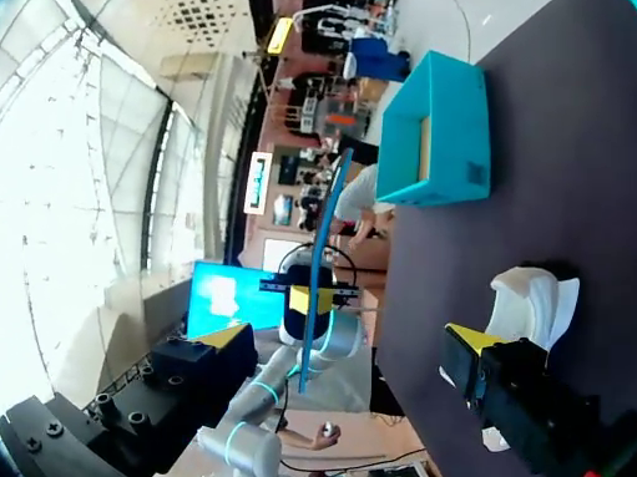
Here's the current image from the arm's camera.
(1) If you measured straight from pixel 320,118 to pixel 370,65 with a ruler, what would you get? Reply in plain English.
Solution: A straight line from pixel 320,118 to pixel 370,65 would be 2.351 m long.
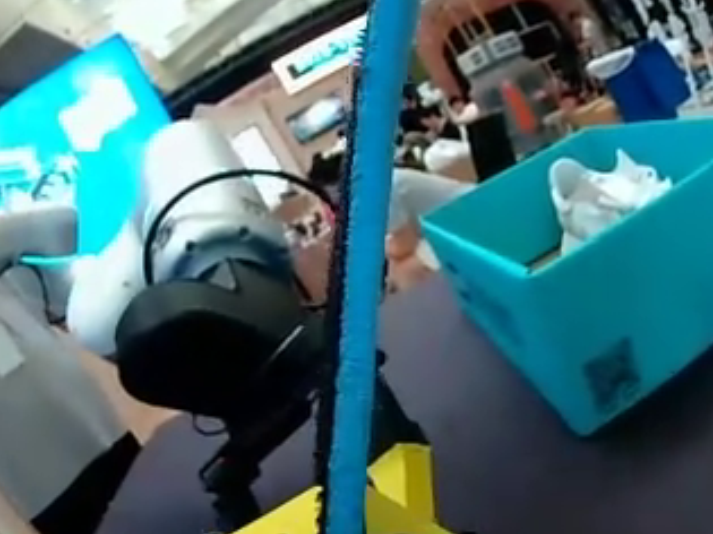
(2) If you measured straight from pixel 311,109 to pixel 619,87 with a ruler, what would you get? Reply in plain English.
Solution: A straight line from pixel 311,109 to pixel 619,87 would be 4.586 m long.
